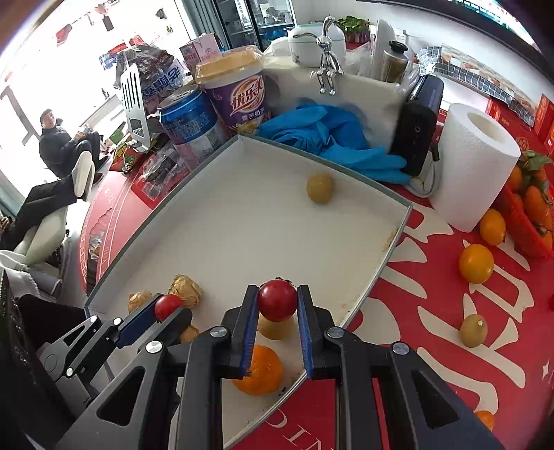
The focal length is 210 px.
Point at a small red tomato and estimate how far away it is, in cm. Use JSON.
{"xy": [277, 299], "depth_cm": 10.6}
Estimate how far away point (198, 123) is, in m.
0.195
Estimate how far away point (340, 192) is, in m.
0.193
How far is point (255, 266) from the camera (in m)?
0.181
